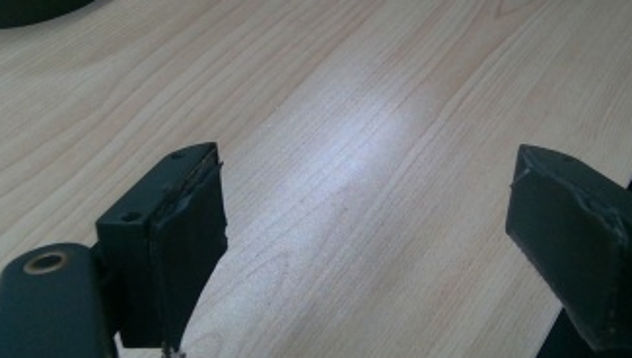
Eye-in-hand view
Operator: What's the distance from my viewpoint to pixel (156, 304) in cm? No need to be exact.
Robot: 8 cm
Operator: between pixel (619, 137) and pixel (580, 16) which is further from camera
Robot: Pixel (580, 16)
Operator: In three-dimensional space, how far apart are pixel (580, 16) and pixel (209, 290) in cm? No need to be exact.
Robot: 25 cm
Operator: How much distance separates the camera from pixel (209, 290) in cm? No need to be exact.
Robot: 17 cm
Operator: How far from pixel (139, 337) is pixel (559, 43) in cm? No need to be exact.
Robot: 25 cm
